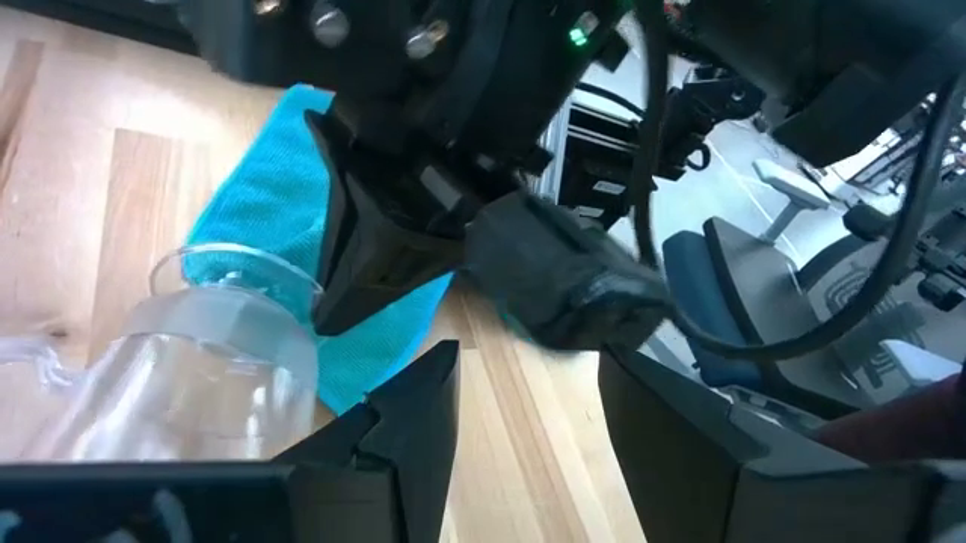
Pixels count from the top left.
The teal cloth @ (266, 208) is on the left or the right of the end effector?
left
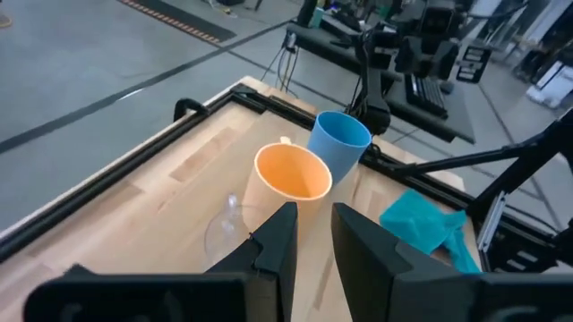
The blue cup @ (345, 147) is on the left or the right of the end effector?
right
